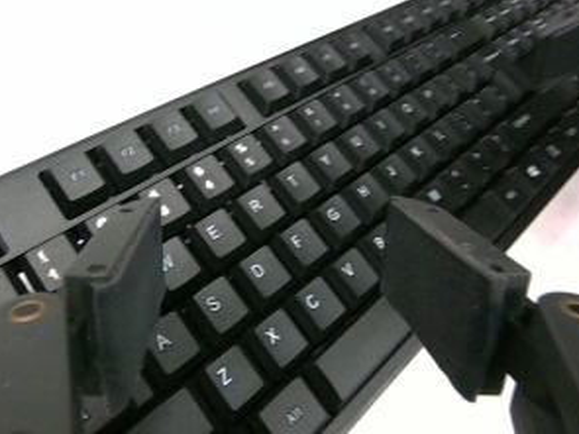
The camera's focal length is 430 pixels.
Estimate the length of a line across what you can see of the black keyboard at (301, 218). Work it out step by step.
Actual size: about 13.1 cm
Opposite edges: (239, 74), (377, 393)
Size in pixels = sqrt((377 - 239)^2 + (393 - 74)^2) = 348 px
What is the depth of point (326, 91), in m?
0.189
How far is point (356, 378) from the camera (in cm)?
13.6
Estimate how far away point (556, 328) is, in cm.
6.0
